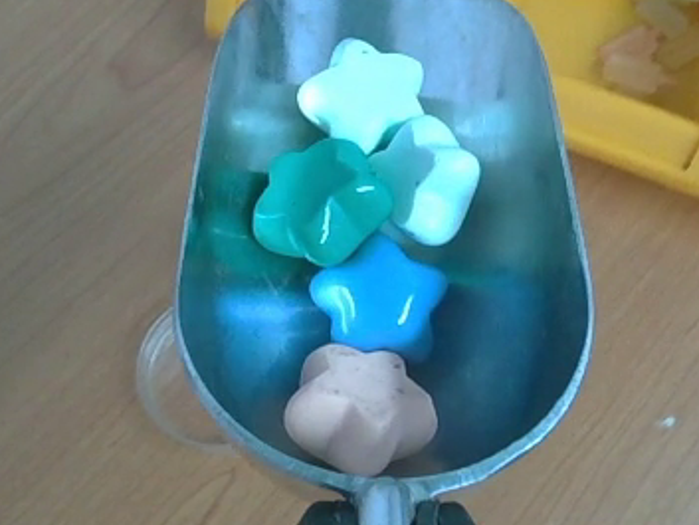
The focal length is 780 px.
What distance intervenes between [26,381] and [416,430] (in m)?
0.261

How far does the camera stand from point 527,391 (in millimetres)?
112

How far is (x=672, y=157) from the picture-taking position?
32.3cm

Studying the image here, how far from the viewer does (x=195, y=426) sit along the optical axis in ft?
1.053

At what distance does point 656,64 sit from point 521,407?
0.314m

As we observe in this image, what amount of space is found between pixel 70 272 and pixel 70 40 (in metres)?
0.127

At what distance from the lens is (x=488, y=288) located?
0.424 ft

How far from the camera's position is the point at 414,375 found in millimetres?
128

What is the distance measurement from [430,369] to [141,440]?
0.730 ft

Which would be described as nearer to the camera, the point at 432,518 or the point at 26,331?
the point at 432,518

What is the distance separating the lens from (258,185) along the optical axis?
5.42 inches

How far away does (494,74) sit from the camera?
0.464 ft

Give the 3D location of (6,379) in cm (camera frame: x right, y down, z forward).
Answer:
(-14.4, 4.9, 33.1)

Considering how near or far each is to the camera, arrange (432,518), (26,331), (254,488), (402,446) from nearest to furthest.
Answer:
1. (432,518)
2. (402,446)
3. (254,488)
4. (26,331)

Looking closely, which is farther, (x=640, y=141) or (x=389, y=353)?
(x=640, y=141)

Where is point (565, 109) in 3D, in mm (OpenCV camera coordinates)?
(93, -65, 328)

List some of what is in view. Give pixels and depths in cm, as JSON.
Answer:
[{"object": "scoop", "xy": [252, 90], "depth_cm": 14.3}]

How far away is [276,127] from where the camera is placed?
0.475 feet
